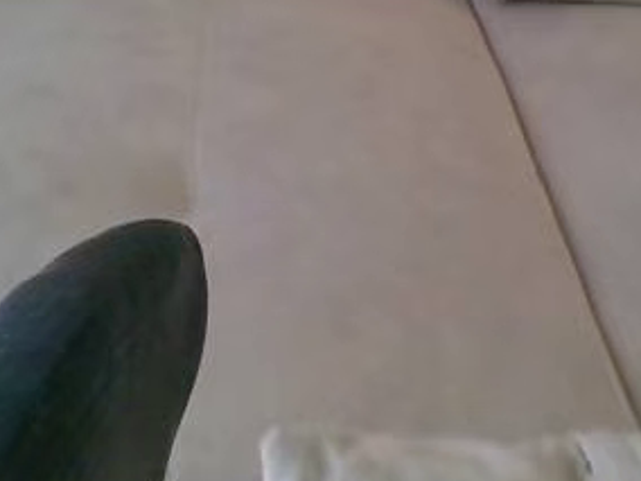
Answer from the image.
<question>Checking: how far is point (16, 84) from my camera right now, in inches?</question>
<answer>29.9in, roughly.</answer>
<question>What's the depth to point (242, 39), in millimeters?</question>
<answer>About 830mm.</answer>
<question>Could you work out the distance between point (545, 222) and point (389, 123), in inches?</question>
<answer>approx 6.2in</answer>
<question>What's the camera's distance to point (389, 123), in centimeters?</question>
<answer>Depth: 77.3cm.</answer>
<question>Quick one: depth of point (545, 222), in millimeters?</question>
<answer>Estimated at 724mm.</answer>
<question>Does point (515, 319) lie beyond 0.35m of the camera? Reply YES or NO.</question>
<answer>YES</answer>
